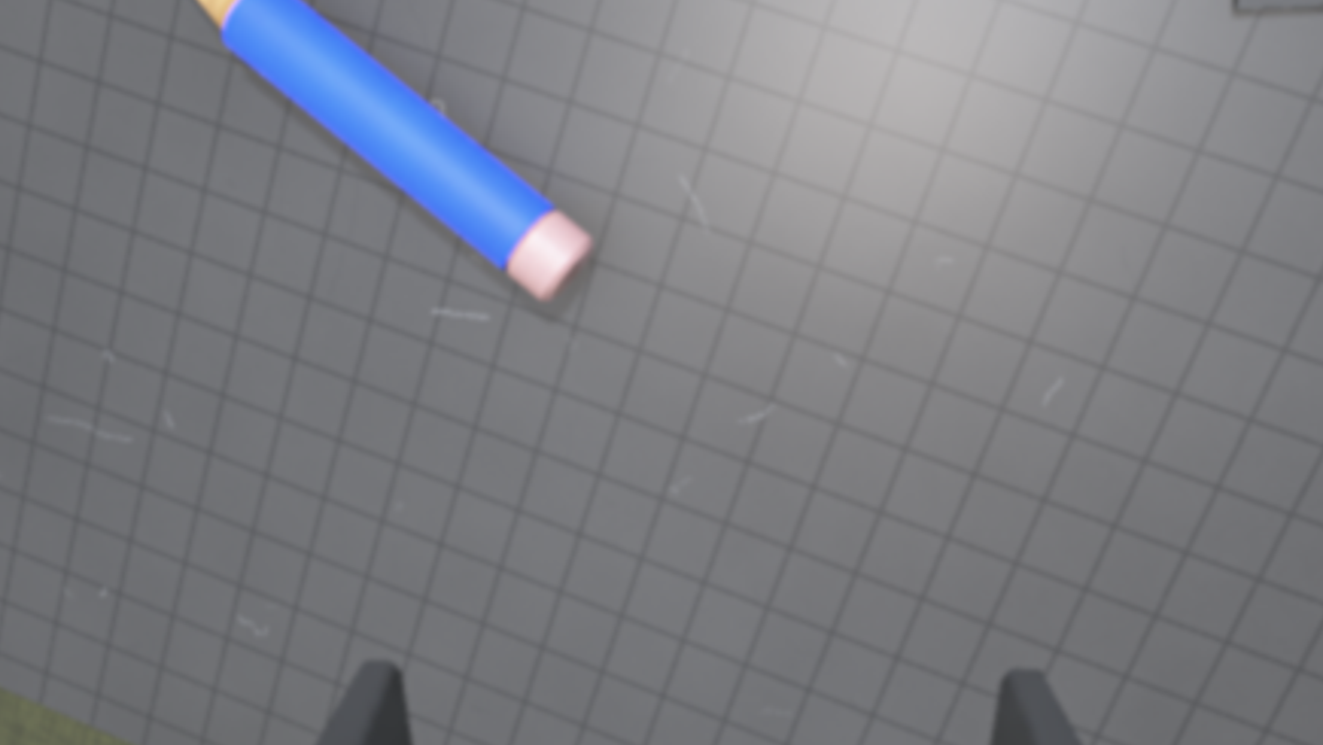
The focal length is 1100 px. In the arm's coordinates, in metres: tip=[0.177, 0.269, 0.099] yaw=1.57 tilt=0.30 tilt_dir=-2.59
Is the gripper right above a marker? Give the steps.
Marker: at (387, 123)
Where the gripper would land: (795, 424)
Error right in the picture ≈ -0.067 m
Error up in the picture ≈ 0.052 m
Picture right, in the arm's axes = (cos(yaw), sin(yaw)) = (cos(1.57), sin(1.57)) = (0.001, 1.000)
Picture up, in the arm's axes = (-sin(yaw), cos(yaw)) = (-1.000, 0.001)
Move = error right × picture right + error up × picture up = -0.067 × (0.001, 1.000) + 0.052 × (-1.000, 0.001) = (-0.052, -0.067) m
New position = tip + move = (0.177, 0.269) + (-0.052, -0.067) = (0.125, 0.202) m
Length of the move = √((-0.052)² + (-0.067)²) = 0.085 m
Lined up (within 0.02 m)? 0.085 ≥ 0.02, so no
